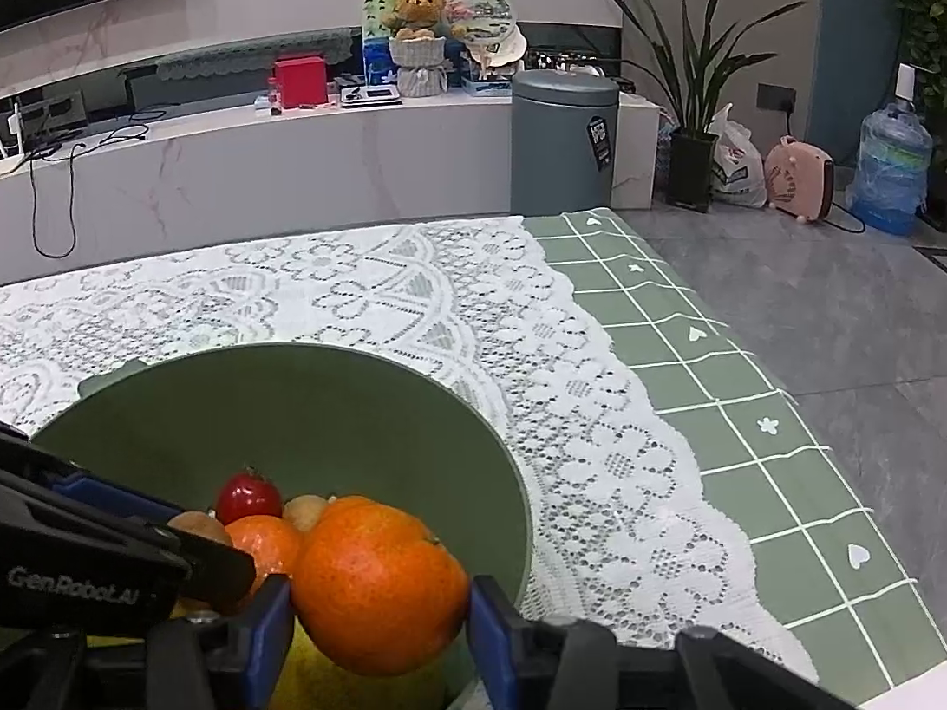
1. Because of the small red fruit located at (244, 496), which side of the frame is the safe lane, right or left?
right
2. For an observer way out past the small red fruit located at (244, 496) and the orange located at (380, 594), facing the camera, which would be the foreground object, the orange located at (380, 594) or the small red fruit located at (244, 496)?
the small red fruit
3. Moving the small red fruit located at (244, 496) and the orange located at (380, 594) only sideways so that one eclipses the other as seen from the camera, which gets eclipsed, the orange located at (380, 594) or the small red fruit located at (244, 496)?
the small red fruit
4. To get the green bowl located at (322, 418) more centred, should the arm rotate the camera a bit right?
no
